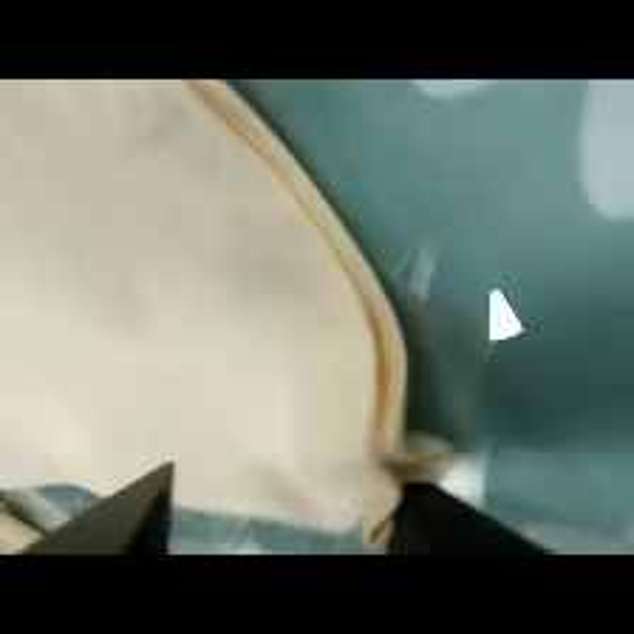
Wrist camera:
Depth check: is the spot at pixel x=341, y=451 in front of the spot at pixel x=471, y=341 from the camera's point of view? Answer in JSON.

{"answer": false}

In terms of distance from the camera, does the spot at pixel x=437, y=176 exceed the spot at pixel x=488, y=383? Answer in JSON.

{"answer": false}

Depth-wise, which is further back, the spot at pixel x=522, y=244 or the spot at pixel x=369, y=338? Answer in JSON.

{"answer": "spot at pixel x=369, y=338"}

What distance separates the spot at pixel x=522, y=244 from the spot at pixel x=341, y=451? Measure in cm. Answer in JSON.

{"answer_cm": 7.1}

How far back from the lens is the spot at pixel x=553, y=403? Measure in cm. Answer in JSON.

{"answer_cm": 14.1}

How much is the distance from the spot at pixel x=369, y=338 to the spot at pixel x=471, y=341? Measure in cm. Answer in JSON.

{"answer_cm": 2.2}

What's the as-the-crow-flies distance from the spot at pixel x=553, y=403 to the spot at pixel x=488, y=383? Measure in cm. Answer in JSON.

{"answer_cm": 1.4}

